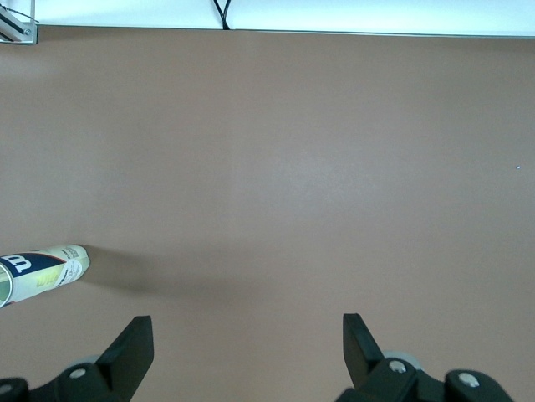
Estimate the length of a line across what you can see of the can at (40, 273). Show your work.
Physical size: about 7.0 cm
Opposite edges: (33, 251), (47, 290)
Apparent size = sqrt((47 - 33)^2 + (290 - 251)^2) = 41 px
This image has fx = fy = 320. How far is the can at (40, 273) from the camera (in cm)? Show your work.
Distance from the camera = focal length * physical size / apparent size = 320 * 7.0 / 41 = 54.6 cm
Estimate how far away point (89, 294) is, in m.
0.65
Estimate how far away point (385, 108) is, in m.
0.65
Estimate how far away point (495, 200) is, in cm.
65.1
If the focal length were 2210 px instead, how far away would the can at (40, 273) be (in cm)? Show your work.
Distance from the camera = focal length * physical size / apparent size = 2210 * 7.0 / 41 = 377.3 cm
